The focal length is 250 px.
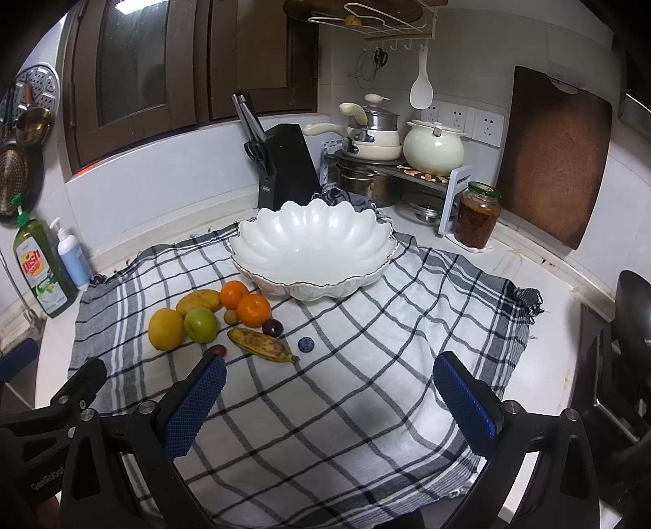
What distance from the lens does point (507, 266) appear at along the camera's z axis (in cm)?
48.3

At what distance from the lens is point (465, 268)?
446 millimetres

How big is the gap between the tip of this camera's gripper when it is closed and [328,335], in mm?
211

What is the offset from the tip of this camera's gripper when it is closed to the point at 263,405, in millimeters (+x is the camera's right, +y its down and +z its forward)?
(-76, 106, 124)

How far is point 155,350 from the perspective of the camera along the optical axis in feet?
0.97

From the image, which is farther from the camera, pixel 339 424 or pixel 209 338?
pixel 209 338

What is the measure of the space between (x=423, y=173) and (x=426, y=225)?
14.0 cm

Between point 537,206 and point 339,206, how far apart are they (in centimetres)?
49.6

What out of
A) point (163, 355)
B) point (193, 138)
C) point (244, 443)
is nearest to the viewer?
point (244, 443)

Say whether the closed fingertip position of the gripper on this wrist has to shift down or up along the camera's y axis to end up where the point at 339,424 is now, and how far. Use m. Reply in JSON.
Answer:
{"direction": "down", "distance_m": 0.119}

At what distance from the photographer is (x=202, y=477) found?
17.5 cm

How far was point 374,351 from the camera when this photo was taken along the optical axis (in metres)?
0.32

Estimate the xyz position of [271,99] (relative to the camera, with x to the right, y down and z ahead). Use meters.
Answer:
(-0.173, -0.539, 0.593)

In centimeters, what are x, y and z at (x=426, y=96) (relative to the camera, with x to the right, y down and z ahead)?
(24.1, -45.6, 46.5)

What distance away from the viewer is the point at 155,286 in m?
0.41

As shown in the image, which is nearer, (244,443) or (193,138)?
(244,443)

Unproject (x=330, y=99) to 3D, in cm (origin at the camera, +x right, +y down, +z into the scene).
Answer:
(0.6, -56.9, 64.3)

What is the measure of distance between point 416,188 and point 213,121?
24.13 inches

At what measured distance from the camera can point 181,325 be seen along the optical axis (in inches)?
11.80

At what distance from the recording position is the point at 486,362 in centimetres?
28.7

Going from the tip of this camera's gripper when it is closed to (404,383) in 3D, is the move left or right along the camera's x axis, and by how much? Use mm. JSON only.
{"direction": "right", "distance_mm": 91}

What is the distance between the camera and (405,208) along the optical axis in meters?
0.69

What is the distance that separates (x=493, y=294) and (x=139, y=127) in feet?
2.81

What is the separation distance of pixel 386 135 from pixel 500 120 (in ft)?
1.04

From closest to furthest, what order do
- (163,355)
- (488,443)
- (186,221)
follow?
(488,443)
(163,355)
(186,221)

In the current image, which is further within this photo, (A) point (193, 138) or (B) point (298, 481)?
(A) point (193, 138)

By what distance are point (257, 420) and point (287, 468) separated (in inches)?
2.53
